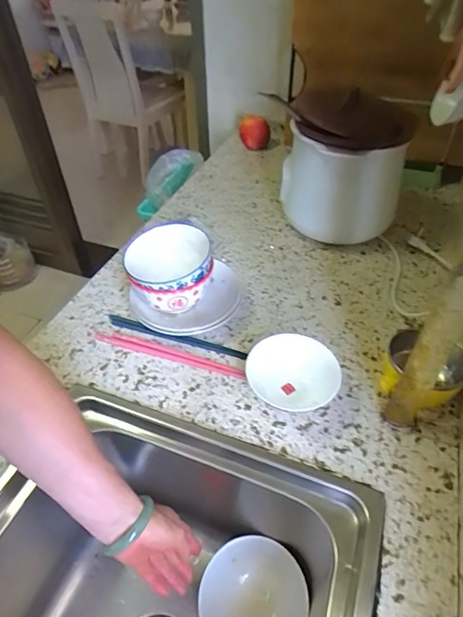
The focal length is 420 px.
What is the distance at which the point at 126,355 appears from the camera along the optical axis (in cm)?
58.6

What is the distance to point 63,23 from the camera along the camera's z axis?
6.683 ft

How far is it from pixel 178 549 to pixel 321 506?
169mm

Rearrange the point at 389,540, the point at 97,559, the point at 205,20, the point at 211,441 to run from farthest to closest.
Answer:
1. the point at 205,20
2. the point at 97,559
3. the point at 211,441
4. the point at 389,540

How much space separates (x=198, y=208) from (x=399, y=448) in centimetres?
58.8

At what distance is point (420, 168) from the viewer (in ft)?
3.087

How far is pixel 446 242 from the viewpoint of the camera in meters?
0.790

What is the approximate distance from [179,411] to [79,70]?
2308 millimetres

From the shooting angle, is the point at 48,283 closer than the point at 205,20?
No

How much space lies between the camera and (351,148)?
1.987 feet

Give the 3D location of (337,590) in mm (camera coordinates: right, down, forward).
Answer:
(103, 274, 404)

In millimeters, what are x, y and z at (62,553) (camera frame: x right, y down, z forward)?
(-235, 341, 578)

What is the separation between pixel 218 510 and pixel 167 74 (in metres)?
2.438

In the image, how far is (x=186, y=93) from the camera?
2250 mm

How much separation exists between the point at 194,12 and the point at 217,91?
0.593 feet

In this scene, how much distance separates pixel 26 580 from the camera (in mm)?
551

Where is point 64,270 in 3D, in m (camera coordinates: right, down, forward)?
(-0.755, -0.174, 1.877)

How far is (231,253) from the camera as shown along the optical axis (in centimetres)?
75.8

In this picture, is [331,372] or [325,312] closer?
[331,372]

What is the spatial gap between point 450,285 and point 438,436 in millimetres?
239

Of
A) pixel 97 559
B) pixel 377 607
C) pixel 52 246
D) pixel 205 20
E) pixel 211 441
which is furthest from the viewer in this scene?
pixel 52 246

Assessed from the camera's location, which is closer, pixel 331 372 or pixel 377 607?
pixel 377 607

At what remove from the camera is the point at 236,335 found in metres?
0.615
